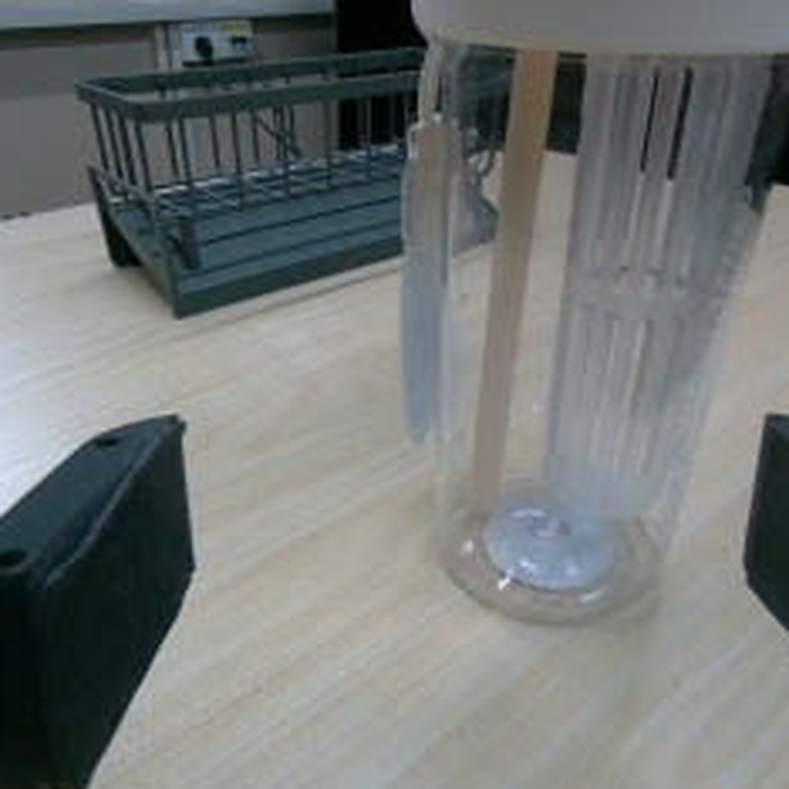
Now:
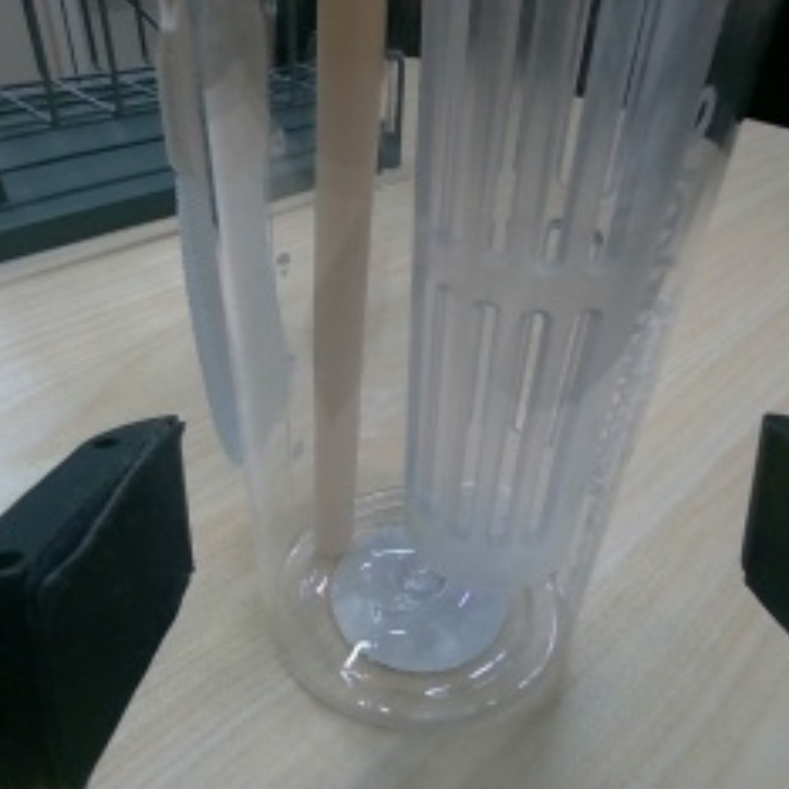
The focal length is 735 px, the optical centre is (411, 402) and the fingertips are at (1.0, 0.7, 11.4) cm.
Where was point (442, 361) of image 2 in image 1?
[586, 355]
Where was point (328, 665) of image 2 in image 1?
[488, 583]
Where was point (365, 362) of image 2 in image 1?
[517, 373]
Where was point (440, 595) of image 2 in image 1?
[565, 539]
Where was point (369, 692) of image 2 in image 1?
[519, 599]
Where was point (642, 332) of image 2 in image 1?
[707, 343]
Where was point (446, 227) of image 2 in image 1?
[589, 268]
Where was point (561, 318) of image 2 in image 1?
[659, 324]
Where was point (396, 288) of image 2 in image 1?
[539, 324]
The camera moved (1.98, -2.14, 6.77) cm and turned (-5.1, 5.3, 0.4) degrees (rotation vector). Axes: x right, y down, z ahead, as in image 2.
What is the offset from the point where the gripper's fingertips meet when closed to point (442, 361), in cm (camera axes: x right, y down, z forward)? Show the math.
Match in image 1: (586, 355)
Lens distortion: small
Without the rotation = (586, 355) rotated by (5.1, -5.3, -0.4) degrees = (516, 289)
Shift in x = 516 - 442 = 74 px
Pixels from centre = 516 - 411 = 105 px
Depth = (focal length × move right - pixels from centre × move ahead) / shift = (735 × 1.98 - 105 × 6.77) / 74 = (1455.3 - 710.85) / 74 = 744.45 / 74 = 10.1 cm
Right of the camera = (x - centre x) × depth / focal length = (442 - 411) × 10.1 / 735 = 0.4 cm
Down from the camera = (y - centre y) × depth / focal length = (361 - 402) × 10.1 / 735 = -0.6 cm
From the fingertips = (right, down, depth) - fingertips = (0.4, -0.6, 10.1) - (1.0, 0.7, 11.4) = (-0.6, -1.3, -1.3) cm
If I closed now, would that point be between the fingertips? maybe
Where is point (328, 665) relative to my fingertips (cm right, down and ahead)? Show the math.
Match in image 1: (488, 583)
Lens distortion: small
Without the rotation = (488, 583) rotated by (5.1, -5.3, -0.4) degrees = (420, 514)
Shift in y = 514 - 665 = -151 px
Pixels from centre = 514 - 402 = 112 px
Depth = (focal length × move down - pixels from centre × move ahead) / shift = (735 × (-2.14) - 112 × 6.77) / (-151) = (-1572.9 - 758.24) / (-151) = -2331.14 / (-151) = 15.4 cm
Right of the camera = (x - centre x) × depth / focal length = (328 - 411) × 15.4 / 735 = -1.7 cm
Down from the camera = (y - centre y) × depth / focal length = (665 - 402) × 15.4 / 735 = 5.5 cm
From the fingertips = (right, down, depth) - fingertips = (-1.7, 5.5, 15.4) - (1.0, 0.7, 11.4) = (-2.7, 4.8, 4.0) cm
If I closed now, would that point be between the fingertips? no
